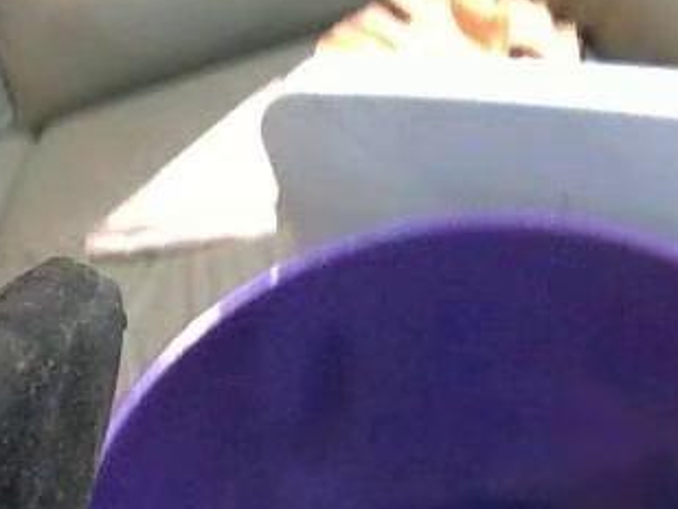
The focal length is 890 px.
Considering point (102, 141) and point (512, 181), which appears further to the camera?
point (102, 141)

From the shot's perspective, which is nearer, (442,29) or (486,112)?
(486,112)

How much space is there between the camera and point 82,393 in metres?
0.086

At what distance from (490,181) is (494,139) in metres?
0.021

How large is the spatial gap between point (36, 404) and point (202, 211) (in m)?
0.649

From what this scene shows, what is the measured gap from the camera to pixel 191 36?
35.68 inches

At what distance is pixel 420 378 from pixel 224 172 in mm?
369

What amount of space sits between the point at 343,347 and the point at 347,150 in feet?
0.300

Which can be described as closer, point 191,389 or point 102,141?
point 191,389

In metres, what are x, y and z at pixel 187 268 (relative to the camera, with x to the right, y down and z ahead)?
(-0.112, 0.010, 0.659)

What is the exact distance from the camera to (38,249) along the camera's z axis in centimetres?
73.1

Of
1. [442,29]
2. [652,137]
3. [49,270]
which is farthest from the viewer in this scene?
[442,29]

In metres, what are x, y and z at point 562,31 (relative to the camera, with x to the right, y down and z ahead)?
(0.186, -0.185, 0.738)

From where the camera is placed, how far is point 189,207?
2.359 feet

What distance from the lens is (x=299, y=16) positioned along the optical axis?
91.5 centimetres

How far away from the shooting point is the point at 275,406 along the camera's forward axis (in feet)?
1.309

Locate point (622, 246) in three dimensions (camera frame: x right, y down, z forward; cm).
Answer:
(11.0, -0.3, 34.6)

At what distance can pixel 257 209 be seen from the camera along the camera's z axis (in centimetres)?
71.0

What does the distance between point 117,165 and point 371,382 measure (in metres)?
0.467

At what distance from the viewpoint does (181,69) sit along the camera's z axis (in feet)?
3.025

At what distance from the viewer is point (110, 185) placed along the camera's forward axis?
78.0 centimetres

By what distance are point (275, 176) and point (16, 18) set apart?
1.901 feet

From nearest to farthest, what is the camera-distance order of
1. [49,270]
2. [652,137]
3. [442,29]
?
[49,270]
[652,137]
[442,29]
